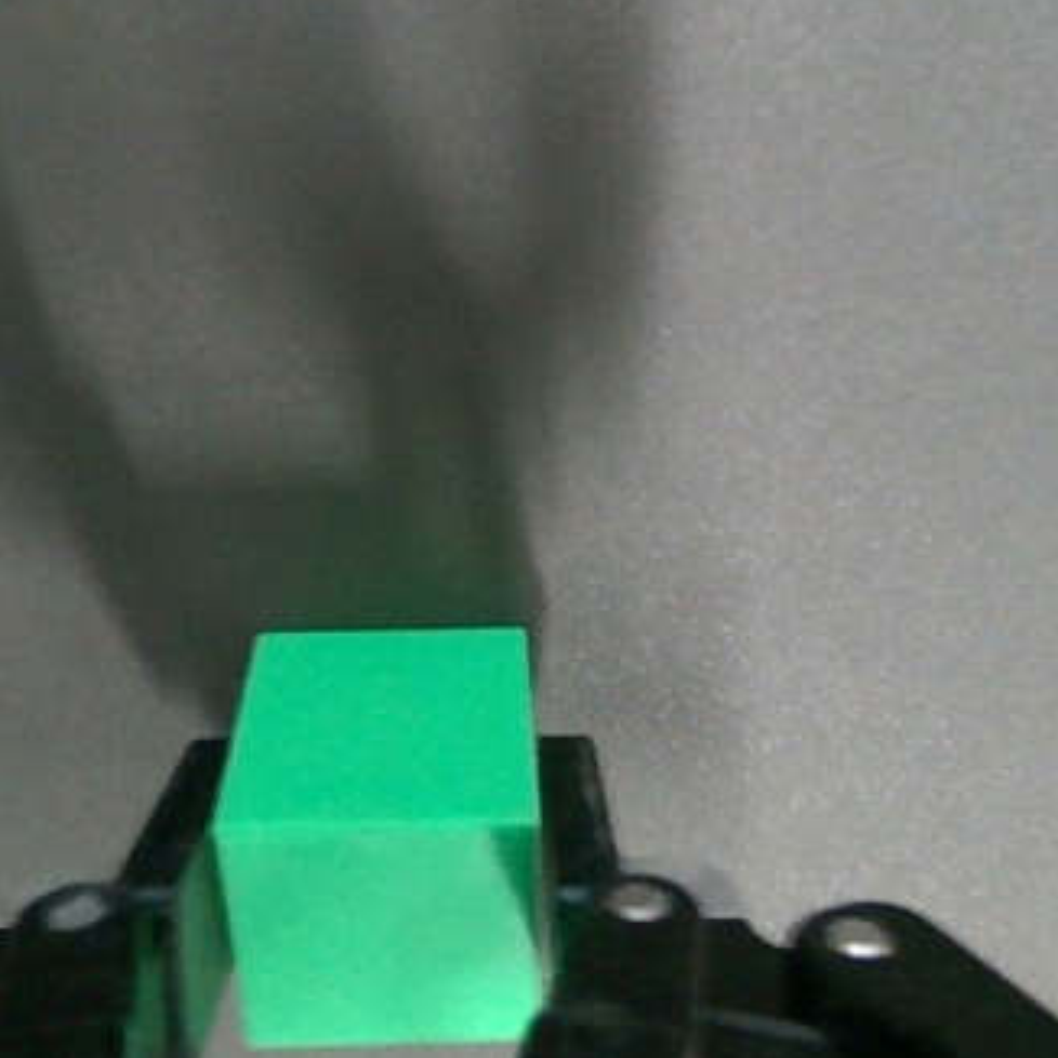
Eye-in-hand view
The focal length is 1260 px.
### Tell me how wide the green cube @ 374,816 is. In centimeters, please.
Approx. 3.4 cm

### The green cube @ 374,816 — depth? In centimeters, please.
Approx. 13.1 cm

